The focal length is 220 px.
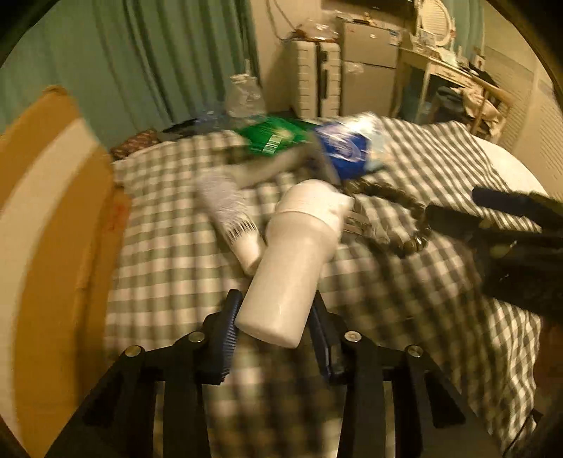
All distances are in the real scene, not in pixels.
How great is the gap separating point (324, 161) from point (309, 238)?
89 mm

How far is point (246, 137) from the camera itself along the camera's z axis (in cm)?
18.0

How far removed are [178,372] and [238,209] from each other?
115 millimetres

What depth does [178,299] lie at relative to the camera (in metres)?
0.131

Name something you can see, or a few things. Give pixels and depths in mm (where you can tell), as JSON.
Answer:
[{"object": "checkered cloth", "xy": [405, 282], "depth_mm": 122}, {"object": "white tube", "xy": [229, 211], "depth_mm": 150}, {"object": "white bottle", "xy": [296, 261], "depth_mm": 103}, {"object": "cardboard box", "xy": [53, 229]}]

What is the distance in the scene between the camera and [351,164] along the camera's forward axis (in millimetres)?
162

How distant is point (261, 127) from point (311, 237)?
128 mm

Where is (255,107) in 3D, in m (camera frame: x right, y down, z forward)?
(-0.097, -0.775, 1.089)

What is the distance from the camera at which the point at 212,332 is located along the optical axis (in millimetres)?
82

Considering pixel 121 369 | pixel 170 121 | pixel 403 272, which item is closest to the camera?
pixel 121 369

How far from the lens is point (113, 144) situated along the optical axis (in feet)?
3.392

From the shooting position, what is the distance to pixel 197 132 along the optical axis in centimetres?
120.0

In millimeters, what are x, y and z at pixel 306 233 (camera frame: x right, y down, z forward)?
(17, -4, 110)

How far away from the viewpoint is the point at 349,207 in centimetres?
13.6

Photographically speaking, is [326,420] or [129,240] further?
[129,240]

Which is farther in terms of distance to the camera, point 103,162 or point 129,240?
point 129,240

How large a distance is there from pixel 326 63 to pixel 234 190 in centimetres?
131.5

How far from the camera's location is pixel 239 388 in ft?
0.329
